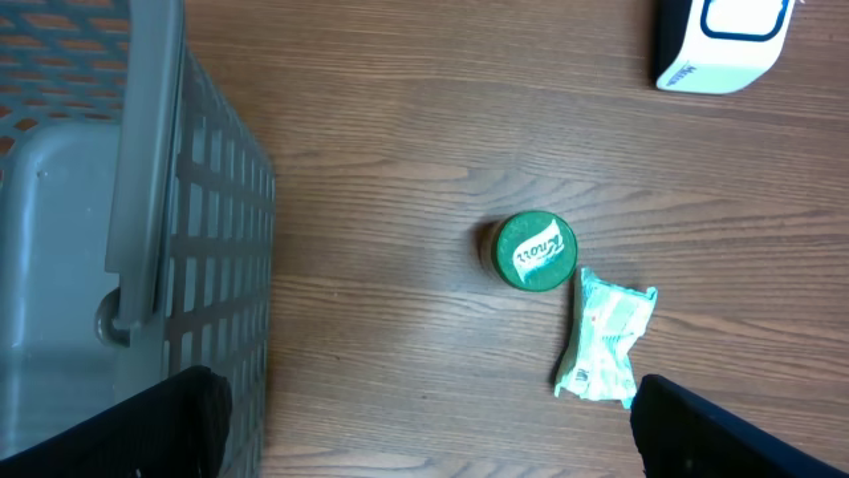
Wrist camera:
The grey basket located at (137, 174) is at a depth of 5.8in.
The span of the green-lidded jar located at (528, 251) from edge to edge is 2.6in.
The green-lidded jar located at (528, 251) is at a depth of 13.2in.
